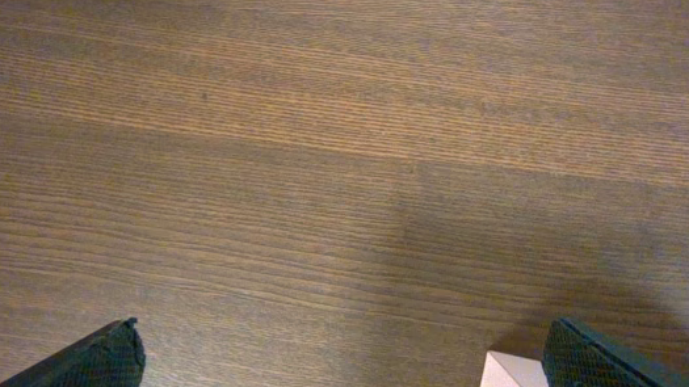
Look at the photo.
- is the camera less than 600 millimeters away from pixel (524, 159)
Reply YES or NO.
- YES
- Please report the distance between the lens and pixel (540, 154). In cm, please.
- 27.8 centimeters
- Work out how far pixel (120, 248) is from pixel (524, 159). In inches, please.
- 11.0 inches
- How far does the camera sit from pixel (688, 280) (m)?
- 0.267 meters
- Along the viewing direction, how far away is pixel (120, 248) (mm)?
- 291 millimeters
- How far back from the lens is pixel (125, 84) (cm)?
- 29.6 centimeters
